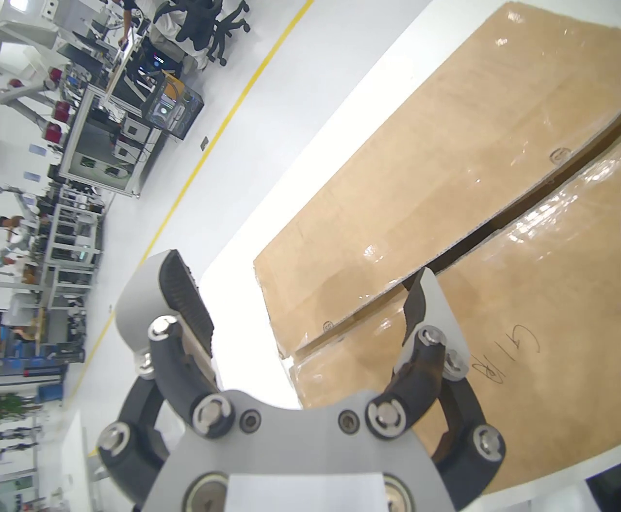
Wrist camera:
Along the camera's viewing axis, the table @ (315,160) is 44.4 centimeters out.
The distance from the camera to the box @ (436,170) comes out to 16.7 centimeters.
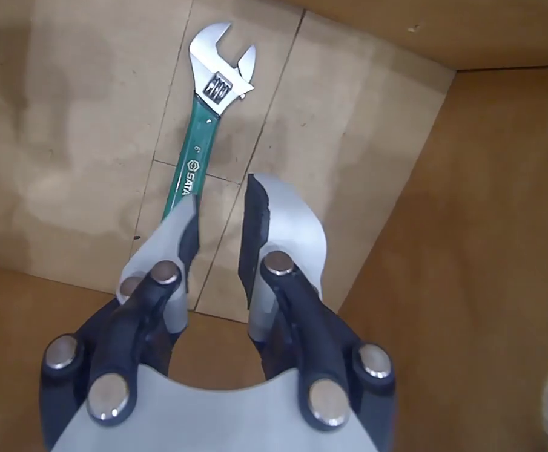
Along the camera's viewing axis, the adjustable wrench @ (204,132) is 16.6 centimeters out.
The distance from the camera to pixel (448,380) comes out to 15.7 centimeters.
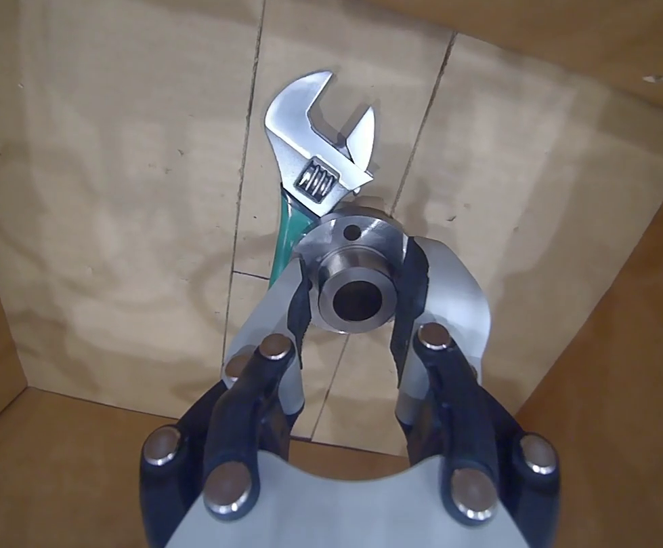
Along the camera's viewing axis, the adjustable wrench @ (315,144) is 11.5 centimeters out.
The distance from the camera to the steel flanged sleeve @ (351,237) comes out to 12.1 centimeters.
